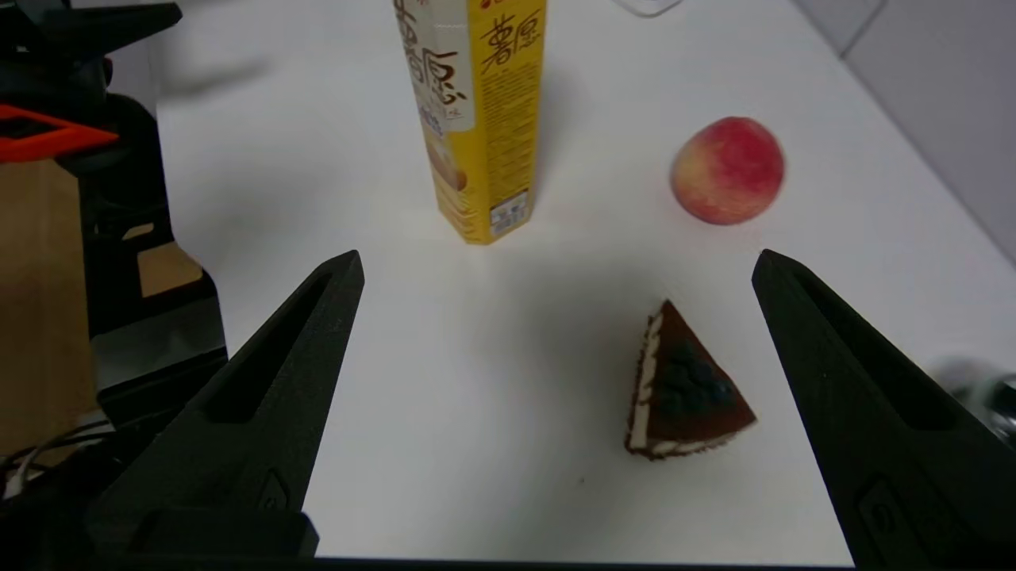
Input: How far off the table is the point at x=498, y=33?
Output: About 0.193 metres.
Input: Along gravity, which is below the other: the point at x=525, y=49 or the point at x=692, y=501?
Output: The point at x=692, y=501.
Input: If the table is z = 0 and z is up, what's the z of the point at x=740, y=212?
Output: About 0.038 metres.
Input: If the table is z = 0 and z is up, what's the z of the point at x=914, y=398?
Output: About 0.276 metres.
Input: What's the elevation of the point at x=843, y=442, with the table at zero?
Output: About 0.267 metres.
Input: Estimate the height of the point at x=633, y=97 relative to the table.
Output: About 0.000 metres.
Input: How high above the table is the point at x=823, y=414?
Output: About 0.263 metres.
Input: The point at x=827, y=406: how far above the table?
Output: About 0.264 metres.
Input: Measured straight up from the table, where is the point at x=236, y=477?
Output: About 0.279 metres.
